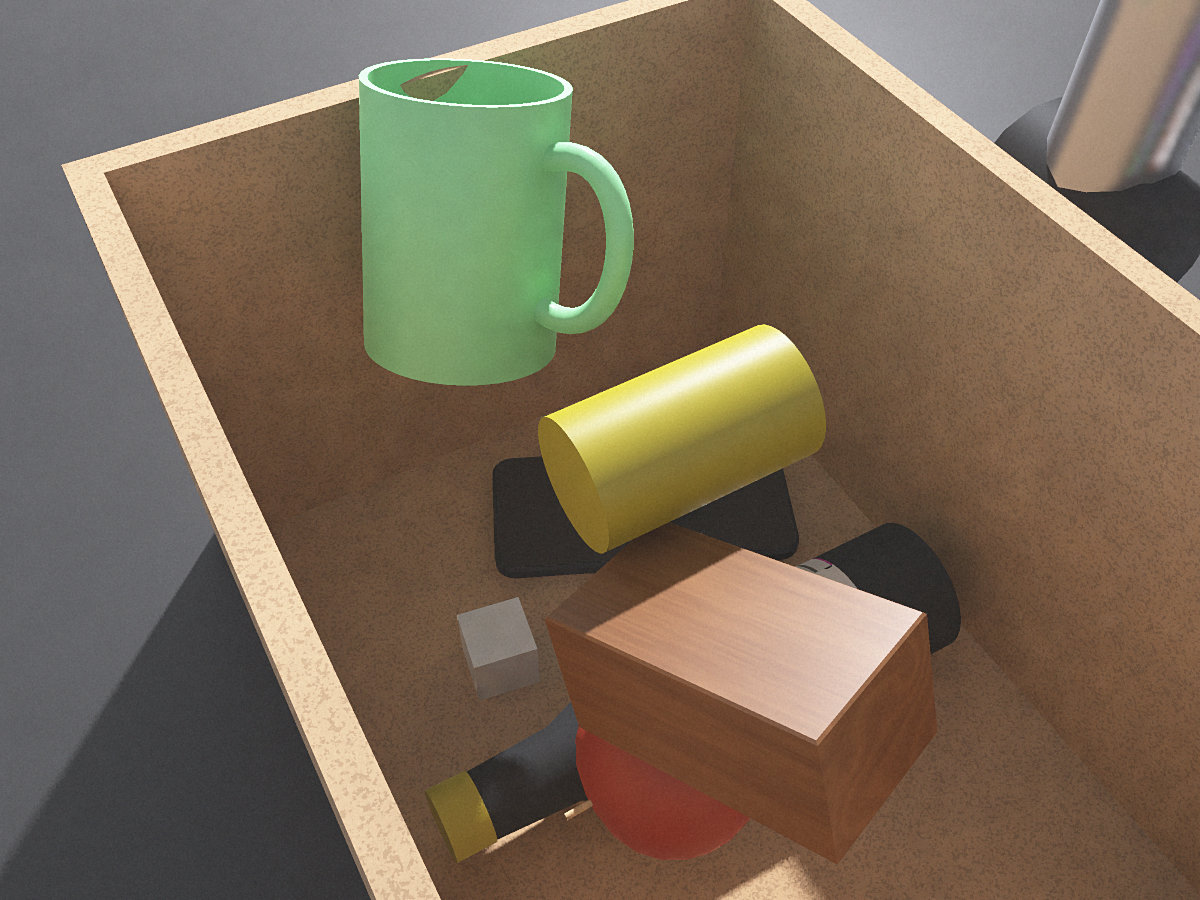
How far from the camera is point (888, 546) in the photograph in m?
0.510

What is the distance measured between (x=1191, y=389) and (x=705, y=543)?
162 mm

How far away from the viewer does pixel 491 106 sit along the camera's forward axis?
0.406 m

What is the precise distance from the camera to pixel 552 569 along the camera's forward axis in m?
0.567

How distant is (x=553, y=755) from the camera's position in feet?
1.517

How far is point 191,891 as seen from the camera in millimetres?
477

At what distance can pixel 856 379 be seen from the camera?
1.820 ft

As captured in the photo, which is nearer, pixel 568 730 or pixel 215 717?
pixel 568 730

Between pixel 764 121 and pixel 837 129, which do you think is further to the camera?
pixel 764 121

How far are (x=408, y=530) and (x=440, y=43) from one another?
0.458 meters

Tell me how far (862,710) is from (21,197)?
0.675 m

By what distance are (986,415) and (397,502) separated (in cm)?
28.9

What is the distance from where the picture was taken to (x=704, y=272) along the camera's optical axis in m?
0.627

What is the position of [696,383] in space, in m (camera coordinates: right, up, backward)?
(0.031, 0.021, -0.380)

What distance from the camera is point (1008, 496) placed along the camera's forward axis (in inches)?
19.08

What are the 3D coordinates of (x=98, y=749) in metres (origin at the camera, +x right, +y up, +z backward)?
(-0.218, -0.130, -0.518)
